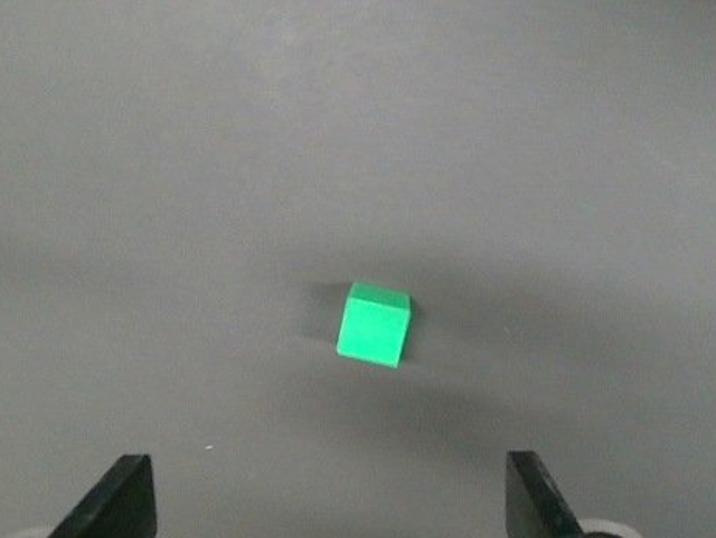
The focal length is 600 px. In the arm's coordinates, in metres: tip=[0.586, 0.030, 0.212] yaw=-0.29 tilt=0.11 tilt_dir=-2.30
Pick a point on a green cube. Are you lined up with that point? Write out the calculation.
Green cube: pixel (376, 325)
Spot straight below the gripper: (367, 313)
Offset right in the picture ~ 0.004 m
Offset up in the picture ~ -0.007 m
Picture right, in the arm's axes = (cos(yaw), sin(yaw)) = (cos(-0.29), sin(-0.29)) = (0.958, -0.286)
Picture up, in the arm's axes = (-sin(yaw), cos(yaw)) = (0.286, 0.958)
Move = offset right * picture right + offset up * picture up = 0.004 * (0.958, -0.286) + (-0.007) * (0.286, 0.958) = (0.002, -0.008) m
Target = tip + move = (0.586, 0.030) + (0.002, -0.008) = (0.588, 0.022) m
Length of the move = sqrt(0.002**2 + (-0.008)**2) = 0.008 m
Lined up (within 0.02 m)? 0.008 < 0.02, so yes
